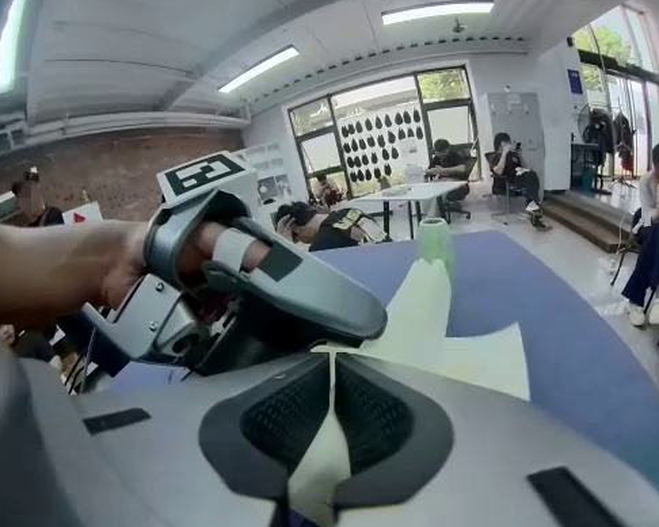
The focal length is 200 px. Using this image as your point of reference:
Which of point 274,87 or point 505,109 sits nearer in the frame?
point 505,109

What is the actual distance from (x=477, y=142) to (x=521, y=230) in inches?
83.34

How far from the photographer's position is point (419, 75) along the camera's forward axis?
273.3 centimetres

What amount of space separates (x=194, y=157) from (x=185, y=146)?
264 mm

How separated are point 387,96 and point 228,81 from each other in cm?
280.4

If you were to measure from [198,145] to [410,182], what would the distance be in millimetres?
3976

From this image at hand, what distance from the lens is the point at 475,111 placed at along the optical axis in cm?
267.1

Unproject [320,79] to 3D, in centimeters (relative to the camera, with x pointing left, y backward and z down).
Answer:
(18.5, -303.7, -344.7)

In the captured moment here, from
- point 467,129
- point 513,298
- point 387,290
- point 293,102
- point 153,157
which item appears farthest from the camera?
point 293,102

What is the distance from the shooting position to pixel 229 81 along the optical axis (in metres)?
2.015

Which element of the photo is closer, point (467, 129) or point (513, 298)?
point (513, 298)

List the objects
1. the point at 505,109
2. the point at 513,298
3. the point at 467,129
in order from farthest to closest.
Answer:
the point at 467,129 → the point at 505,109 → the point at 513,298

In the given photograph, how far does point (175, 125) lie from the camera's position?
2.636m

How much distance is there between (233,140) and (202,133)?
0.838m

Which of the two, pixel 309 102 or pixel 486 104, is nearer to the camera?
pixel 486 104

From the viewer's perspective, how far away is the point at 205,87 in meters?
2.381

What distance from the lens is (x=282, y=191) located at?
4.242 metres

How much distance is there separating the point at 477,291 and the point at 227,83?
343.2cm

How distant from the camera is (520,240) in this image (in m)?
1.811

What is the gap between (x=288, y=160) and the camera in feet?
13.888

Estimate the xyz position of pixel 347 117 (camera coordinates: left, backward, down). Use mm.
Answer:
(-357, -3570, -2943)

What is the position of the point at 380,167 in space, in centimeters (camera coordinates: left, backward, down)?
(-103.1, -385.5, -195.6)

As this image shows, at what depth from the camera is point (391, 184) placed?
3952 millimetres
